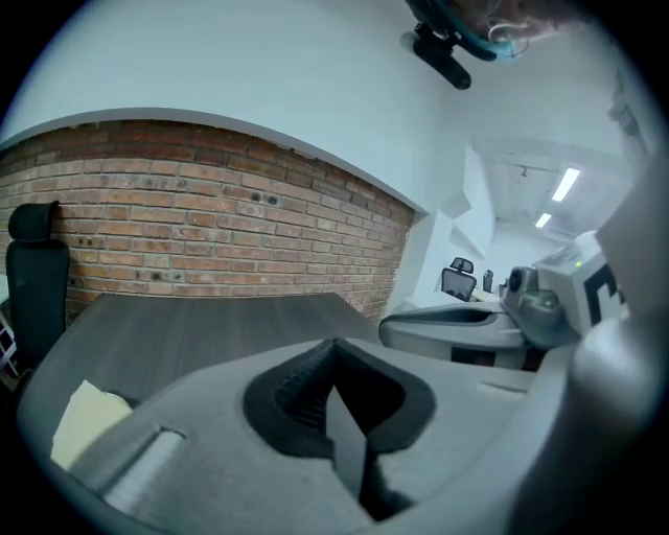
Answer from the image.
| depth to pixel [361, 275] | 41.4 in |
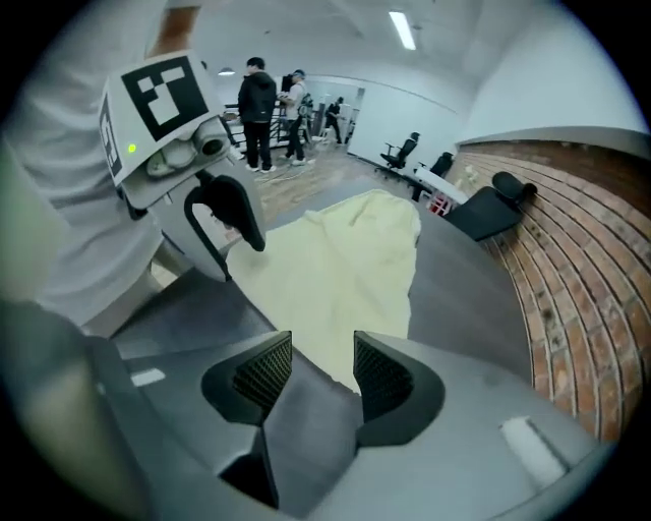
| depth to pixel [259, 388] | 2.9 in |
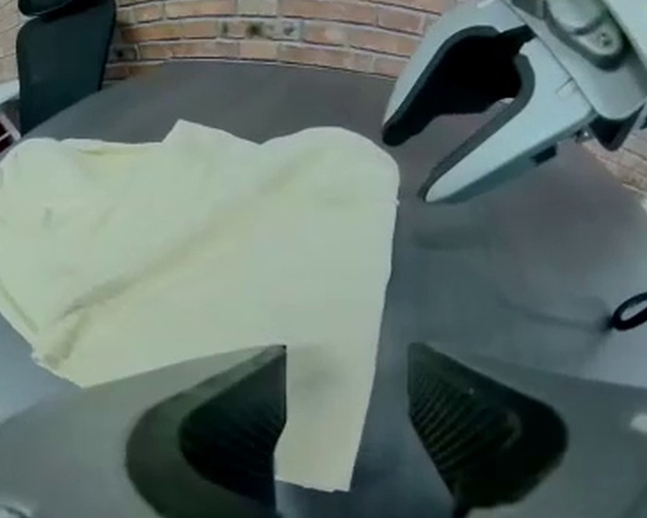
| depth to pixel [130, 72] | 26.2 in |
